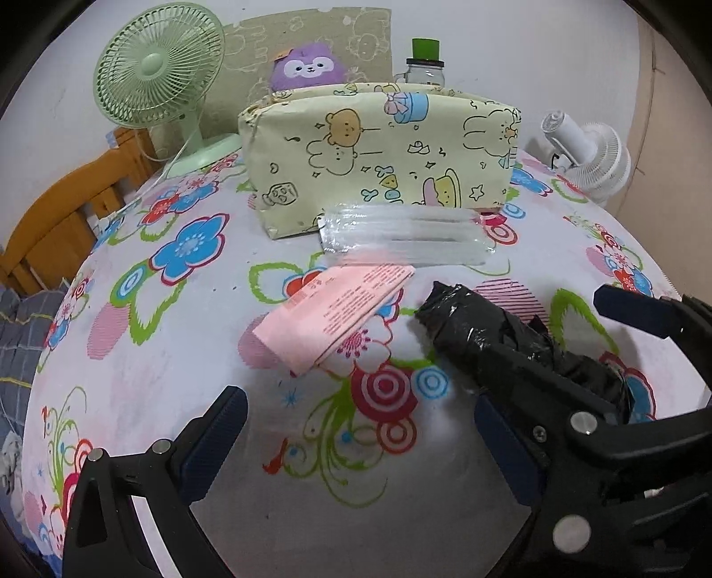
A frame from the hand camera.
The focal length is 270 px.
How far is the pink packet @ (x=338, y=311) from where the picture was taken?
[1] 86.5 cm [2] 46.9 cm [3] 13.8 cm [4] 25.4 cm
[3] 13.8 cm
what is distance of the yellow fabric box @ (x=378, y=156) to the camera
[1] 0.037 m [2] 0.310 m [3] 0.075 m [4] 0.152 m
[4] 0.152 m
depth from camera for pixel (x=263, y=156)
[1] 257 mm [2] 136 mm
[2] 136 mm
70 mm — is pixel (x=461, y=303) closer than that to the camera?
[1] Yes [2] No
[2] No
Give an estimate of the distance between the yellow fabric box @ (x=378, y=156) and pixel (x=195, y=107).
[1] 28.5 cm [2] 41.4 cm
[2] 41.4 cm
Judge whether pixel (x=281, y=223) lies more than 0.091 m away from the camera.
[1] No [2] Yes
[2] Yes
